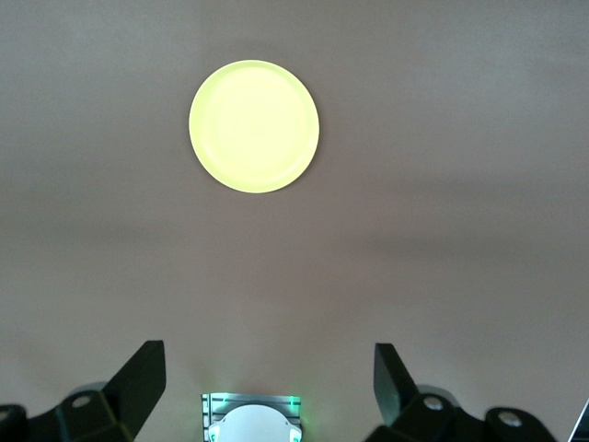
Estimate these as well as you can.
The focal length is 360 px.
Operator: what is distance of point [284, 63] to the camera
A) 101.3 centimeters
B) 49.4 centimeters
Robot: B
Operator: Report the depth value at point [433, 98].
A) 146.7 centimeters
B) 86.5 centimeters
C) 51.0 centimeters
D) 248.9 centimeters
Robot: C
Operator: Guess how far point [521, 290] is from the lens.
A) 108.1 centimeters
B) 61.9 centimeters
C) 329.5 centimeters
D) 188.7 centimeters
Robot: B
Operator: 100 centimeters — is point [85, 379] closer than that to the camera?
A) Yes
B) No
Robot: A
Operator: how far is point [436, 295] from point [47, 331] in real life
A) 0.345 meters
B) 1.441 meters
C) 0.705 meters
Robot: C
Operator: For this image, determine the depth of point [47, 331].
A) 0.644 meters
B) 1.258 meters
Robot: A
